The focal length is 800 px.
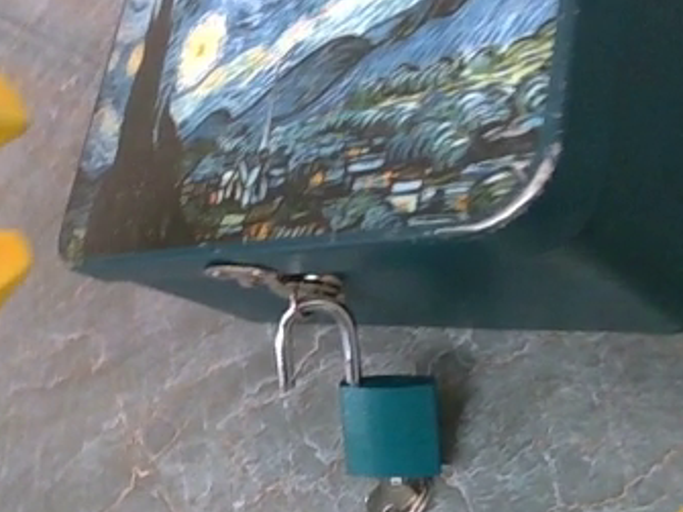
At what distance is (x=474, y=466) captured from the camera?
204 millimetres

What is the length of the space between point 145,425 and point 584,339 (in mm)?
185

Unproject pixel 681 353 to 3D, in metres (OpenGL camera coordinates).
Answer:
(0.072, -0.021, -0.178)

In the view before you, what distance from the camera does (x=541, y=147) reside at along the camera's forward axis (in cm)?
12.6

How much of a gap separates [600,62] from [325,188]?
2.18 inches

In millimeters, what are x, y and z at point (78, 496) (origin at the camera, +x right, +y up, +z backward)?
(-112, -103, -331)

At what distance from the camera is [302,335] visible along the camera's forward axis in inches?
10.40

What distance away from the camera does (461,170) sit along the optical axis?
0.136 m

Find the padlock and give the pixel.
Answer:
(388, 423)

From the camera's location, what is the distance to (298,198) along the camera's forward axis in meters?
0.165

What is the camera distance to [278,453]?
0.254 metres

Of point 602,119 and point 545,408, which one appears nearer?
point 602,119

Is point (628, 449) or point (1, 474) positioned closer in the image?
point (628, 449)

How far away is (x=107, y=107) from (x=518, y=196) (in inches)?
6.51

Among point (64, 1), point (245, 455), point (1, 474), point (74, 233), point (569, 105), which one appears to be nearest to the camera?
point (569, 105)

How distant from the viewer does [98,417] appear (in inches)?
13.40

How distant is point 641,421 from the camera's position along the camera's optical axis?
0.179 meters

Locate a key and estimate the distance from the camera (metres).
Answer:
(400,500), 0.216 metres
